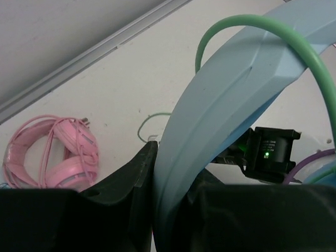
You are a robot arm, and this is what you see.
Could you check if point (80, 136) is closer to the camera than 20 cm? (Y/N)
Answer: N
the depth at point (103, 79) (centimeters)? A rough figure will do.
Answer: ~64 cm
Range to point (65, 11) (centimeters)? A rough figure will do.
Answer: ~56 cm
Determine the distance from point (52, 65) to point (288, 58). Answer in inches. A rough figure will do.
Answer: ~28 in
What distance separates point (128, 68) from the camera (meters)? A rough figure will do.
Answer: ~0.65 m
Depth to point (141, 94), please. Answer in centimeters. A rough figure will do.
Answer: ~63 cm
